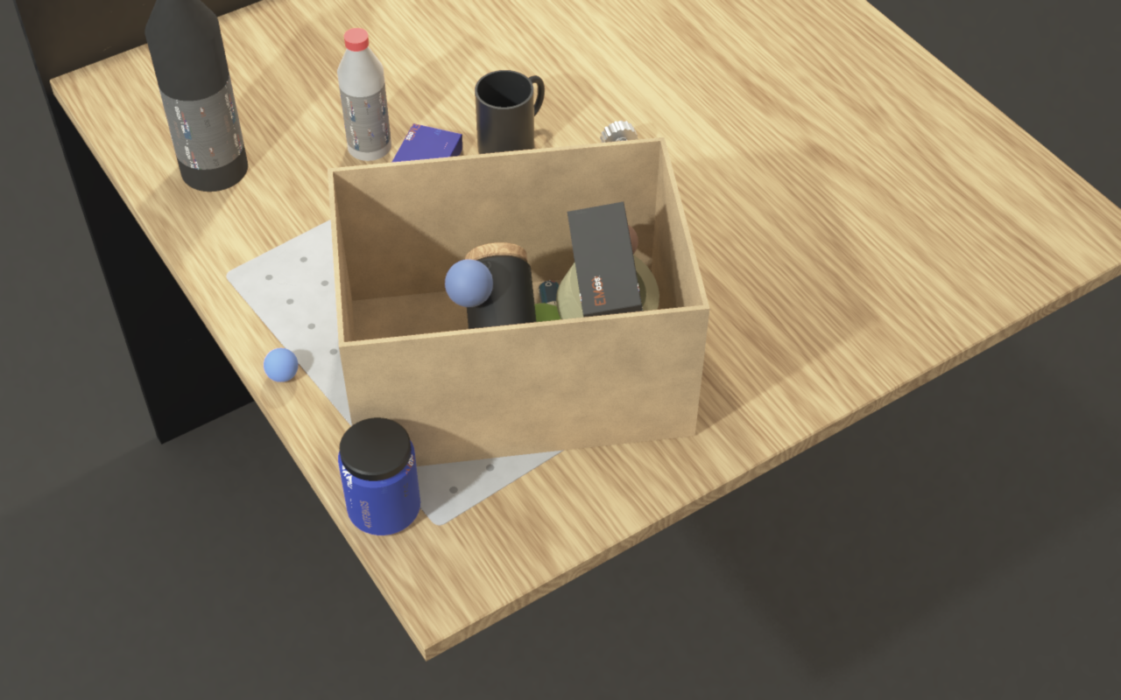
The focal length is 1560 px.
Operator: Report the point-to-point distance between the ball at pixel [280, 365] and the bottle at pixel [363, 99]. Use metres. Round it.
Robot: About 0.4 m.
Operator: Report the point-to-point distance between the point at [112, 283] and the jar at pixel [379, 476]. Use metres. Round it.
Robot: About 1.1 m.
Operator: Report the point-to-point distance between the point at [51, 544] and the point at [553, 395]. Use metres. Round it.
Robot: About 1.4 m.
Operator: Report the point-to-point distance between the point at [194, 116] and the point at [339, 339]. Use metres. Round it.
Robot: About 0.5 m.
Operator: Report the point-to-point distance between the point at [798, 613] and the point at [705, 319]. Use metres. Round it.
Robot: About 1.1 m.
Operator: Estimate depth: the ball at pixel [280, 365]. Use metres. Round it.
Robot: About 1.8 m.
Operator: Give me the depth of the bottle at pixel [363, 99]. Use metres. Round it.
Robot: About 2.0 m.
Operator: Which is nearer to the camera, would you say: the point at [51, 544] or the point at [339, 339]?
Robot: The point at [339, 339].
